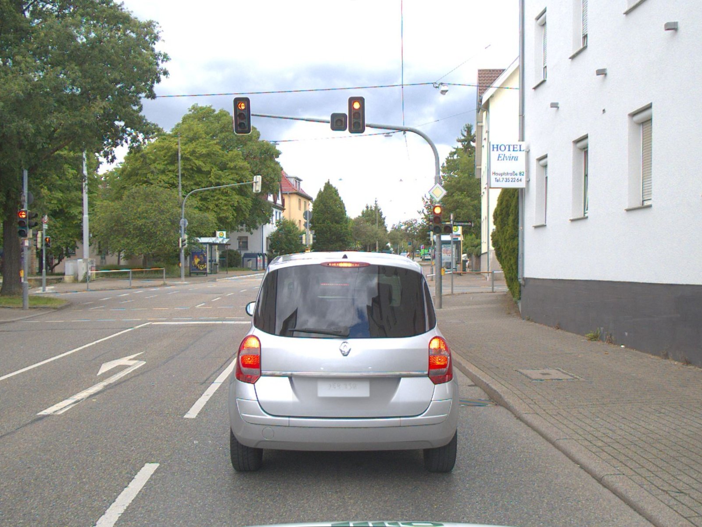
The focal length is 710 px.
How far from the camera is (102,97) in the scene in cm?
2455

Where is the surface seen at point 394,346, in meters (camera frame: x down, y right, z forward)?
(0.53, 0.29, 4.75)

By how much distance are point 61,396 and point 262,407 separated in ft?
14.4

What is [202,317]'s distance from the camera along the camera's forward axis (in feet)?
63.2

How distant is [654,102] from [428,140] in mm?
11431

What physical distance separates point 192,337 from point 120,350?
6.38 feet

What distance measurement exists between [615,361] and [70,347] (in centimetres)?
923

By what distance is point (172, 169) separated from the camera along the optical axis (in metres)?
61.2

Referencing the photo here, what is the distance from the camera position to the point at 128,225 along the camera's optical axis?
50.0 metres

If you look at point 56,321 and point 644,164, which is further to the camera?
point 56,321

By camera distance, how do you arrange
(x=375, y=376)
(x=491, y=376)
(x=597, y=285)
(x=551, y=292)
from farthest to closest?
(x=551, y=292)
(x=597, y=285)
(x=491, y=376)
(x=375, y=376)

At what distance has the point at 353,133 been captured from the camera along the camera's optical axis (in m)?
21.3

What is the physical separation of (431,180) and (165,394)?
14.6 m

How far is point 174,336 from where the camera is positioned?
14117 millimetres

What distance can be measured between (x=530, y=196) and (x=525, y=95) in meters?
2.26

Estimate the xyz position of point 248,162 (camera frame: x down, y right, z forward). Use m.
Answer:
(-9.14, -9.69, 67.02)

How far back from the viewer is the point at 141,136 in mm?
29970

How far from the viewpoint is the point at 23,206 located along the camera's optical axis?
2598 cm

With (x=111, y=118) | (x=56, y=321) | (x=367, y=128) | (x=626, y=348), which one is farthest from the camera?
(x=111, y=118)

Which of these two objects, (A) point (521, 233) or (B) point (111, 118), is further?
(B) point (111, 118)

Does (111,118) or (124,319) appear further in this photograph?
(111,118)

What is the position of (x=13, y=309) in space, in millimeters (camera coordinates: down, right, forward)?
(1391, -10775, 22628)

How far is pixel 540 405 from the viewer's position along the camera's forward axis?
23.8ft
